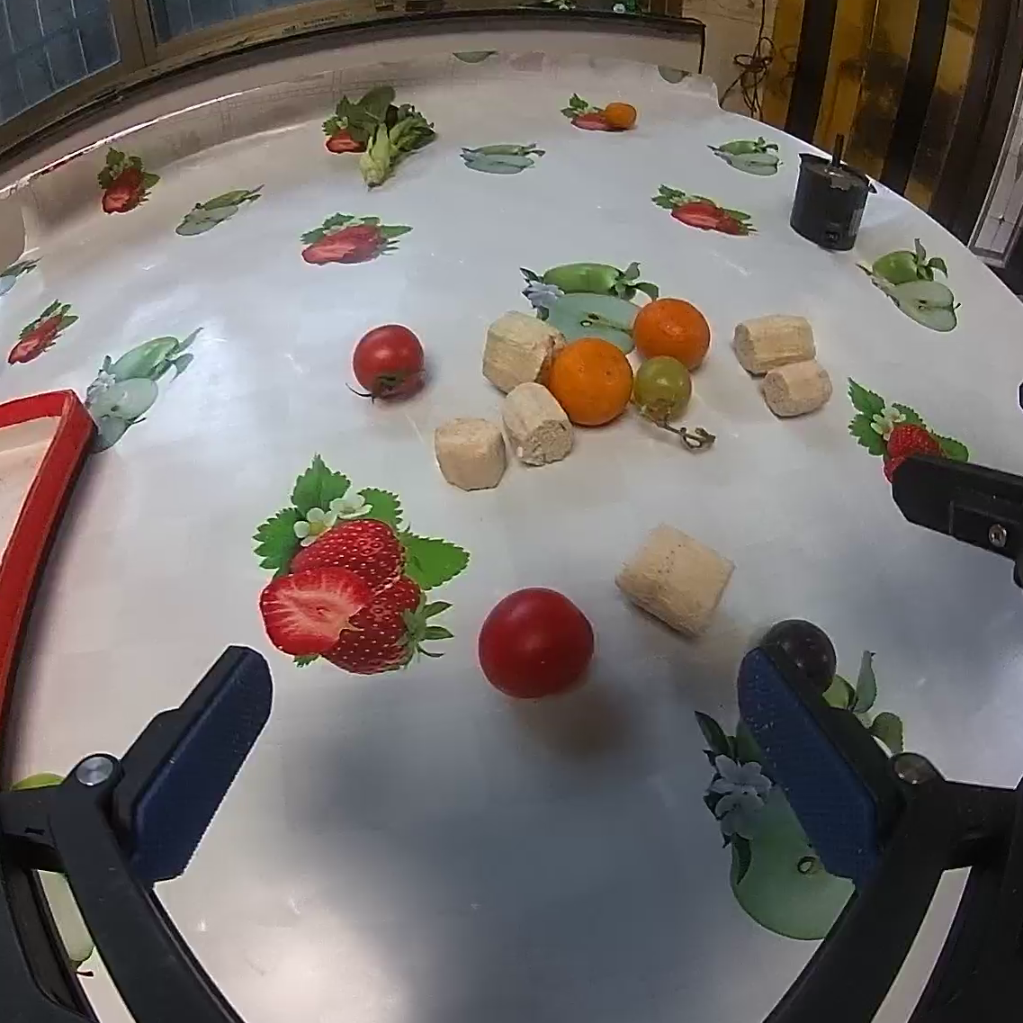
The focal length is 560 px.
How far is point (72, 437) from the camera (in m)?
0.203
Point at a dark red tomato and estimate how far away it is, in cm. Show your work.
Position in the image: (538, 641)
Edge pixels: (478, 642), (593, 642)
Size in pixels = 593 - 478 = 115 px
True size ≈ 3.2 cm
Distance = focal length × true size / size in pixels = 560 × 3.2 / 115 = 15.6 cm
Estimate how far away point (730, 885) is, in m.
0.120
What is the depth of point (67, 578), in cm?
18.4
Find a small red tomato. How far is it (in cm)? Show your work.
Position in the image: (388, 361)
Edge pixels: (385, 325), (391, 398)
Size in pixels = √((391 - 385)² + (398 - 325)²) = 73 px
True size ≈ 3.2 cm
Distance = focal length × true size / size in pixels = 560 × 3.2 / 73 = 24.5 cm
